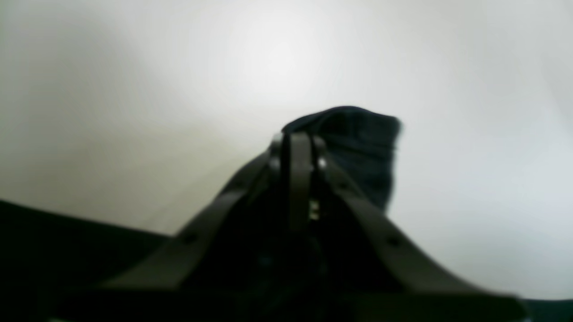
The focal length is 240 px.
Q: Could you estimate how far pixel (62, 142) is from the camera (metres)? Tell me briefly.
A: In this image, the depth of pixel (62, 142) is roughly 0.124 m.
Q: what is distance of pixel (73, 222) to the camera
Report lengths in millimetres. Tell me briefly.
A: Pixel (73, 222) appears at a camera distance of 123 mm.
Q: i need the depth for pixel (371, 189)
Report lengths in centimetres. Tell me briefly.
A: The depth of pixel (371, 189) is 13.8 cm.
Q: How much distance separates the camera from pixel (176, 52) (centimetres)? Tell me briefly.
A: The distance from the camera to pixel (176, 52) is 13.3 cm.
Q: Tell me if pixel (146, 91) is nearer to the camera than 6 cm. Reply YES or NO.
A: NO.
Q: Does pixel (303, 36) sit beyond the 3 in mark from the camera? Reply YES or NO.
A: YES.
